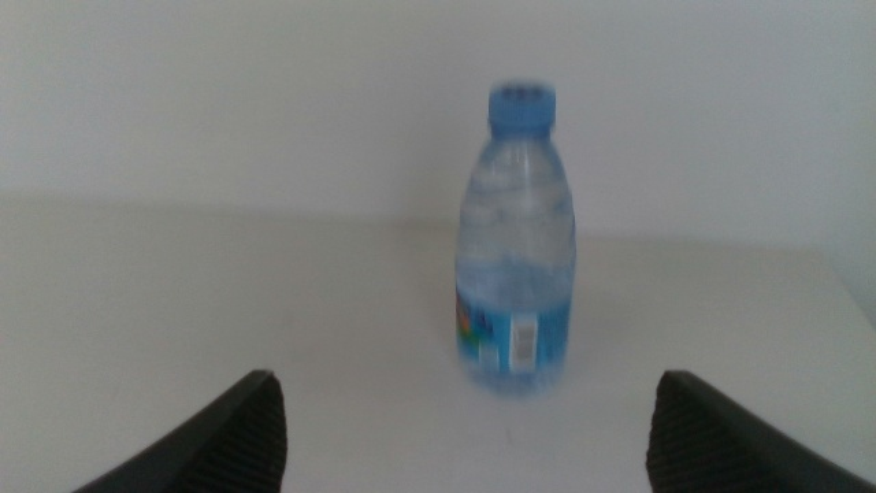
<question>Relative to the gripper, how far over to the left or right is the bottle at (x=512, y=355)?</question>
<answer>3.4 centimetres to the right, more or less.</answer>
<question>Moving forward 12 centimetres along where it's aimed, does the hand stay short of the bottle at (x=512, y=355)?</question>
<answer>yes</answer>
